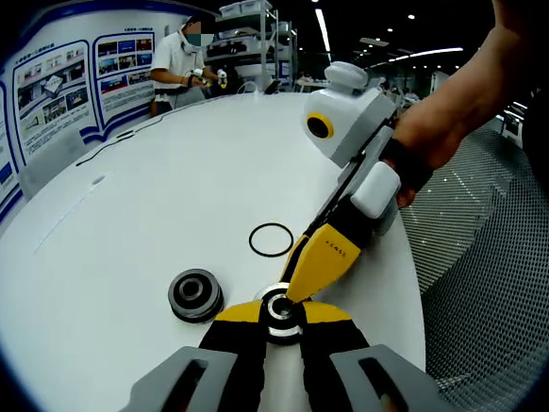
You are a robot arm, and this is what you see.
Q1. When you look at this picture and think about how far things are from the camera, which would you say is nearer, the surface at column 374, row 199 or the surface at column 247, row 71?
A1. surface at column 374, row 199

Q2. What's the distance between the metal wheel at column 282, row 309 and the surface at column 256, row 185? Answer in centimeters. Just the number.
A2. 18.9

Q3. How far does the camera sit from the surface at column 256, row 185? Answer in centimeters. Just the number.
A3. 28.2

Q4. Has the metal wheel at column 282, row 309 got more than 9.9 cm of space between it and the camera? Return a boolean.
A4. True

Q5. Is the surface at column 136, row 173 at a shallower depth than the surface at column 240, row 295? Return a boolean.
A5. False

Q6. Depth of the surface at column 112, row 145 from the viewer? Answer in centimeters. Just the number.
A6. 61.3

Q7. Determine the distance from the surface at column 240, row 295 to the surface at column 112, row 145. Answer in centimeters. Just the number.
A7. 87.1

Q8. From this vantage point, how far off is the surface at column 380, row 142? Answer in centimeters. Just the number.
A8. 12.1

